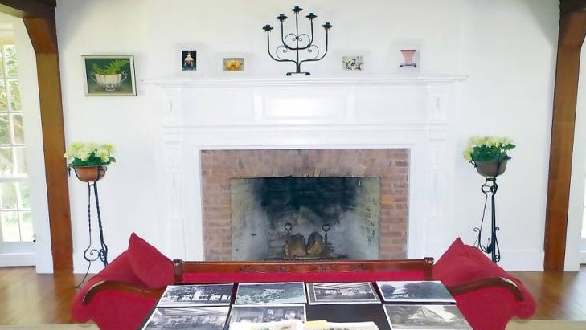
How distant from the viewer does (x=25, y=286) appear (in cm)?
344

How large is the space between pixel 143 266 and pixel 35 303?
5.71 ft

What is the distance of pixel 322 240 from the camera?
3.88m

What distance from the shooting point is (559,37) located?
3.38 meters

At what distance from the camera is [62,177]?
11.7 feet

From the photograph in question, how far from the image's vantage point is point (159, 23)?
3.30m

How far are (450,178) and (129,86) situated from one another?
9.02 feet

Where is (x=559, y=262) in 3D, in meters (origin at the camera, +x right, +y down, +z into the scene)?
(2.34, 0.86, 3.63)

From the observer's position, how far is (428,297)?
1.67 metres

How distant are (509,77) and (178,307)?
10.4 feet

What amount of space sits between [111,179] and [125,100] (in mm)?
691

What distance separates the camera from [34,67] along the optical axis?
348cm

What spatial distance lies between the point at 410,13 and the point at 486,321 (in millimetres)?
2405

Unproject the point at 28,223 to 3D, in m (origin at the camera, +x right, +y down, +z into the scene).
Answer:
(-2.49, 0.55, 3.91)

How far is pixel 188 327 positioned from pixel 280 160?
210 cm

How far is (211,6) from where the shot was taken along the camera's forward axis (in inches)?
130

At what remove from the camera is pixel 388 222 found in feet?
11.5

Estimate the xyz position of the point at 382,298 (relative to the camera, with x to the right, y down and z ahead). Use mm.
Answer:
(359, 536, 1667)
